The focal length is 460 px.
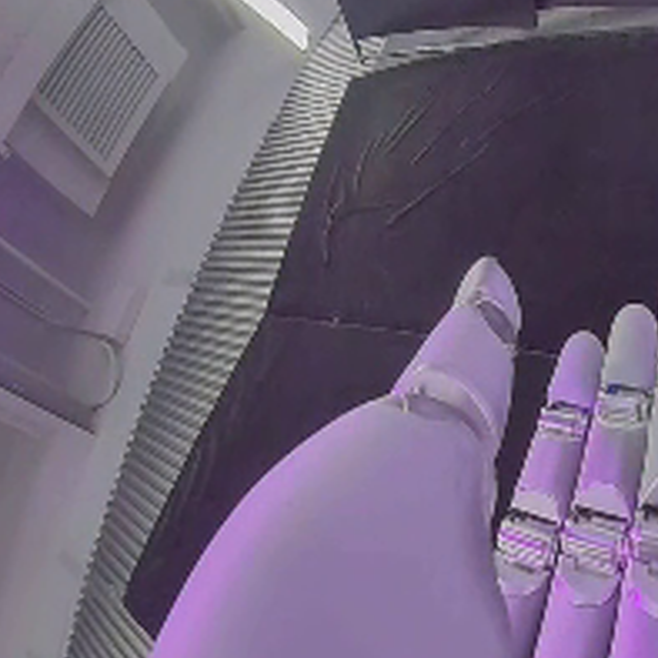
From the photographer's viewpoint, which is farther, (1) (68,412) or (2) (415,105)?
(1) (68,412)

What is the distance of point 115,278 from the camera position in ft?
6.557

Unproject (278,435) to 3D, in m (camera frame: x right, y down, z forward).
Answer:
(-0.118, 0.193, 1.040)

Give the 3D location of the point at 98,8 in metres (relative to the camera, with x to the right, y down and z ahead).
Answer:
(-1.150, -1.259, 1.970)

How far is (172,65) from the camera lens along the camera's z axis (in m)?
2.222

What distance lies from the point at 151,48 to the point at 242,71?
0.491 metres

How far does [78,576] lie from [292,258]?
1.187 m

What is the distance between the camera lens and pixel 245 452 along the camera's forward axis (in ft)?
3.568

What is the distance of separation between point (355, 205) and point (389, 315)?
32.6 cm

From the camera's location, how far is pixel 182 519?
3.735ft

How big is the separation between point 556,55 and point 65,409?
201.3cm

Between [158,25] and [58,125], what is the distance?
0.632 m

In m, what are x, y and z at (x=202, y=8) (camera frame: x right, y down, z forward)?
(-0.730, -1.397, 2.310)

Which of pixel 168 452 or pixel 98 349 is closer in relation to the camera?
pixel 168 452

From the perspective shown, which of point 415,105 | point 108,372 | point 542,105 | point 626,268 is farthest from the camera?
point 108,372

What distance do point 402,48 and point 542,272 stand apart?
0.907 m

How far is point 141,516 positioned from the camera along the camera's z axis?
132.4 centimetres

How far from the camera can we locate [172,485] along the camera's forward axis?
1.269 metres

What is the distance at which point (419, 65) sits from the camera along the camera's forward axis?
1.308 meters

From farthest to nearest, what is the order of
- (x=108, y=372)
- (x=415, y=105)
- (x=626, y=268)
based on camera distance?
(x=108, y=372)
(x=415, y=105)
(x=626, y=268)

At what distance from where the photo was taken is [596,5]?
1064 mm

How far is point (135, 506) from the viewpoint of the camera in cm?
136.7

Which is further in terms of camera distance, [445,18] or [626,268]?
[445,18]
